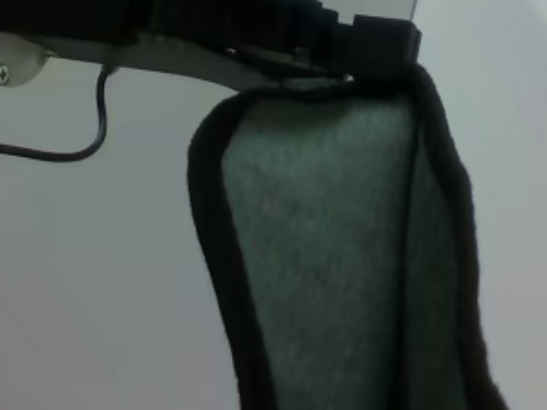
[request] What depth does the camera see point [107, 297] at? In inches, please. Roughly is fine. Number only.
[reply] 31
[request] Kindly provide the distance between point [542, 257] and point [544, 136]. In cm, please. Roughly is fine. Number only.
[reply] 10
